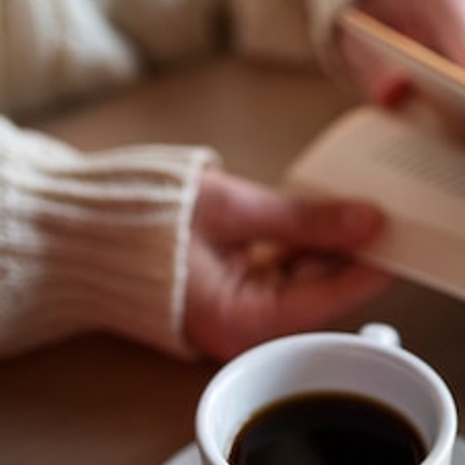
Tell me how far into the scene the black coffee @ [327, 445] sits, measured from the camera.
634 mm
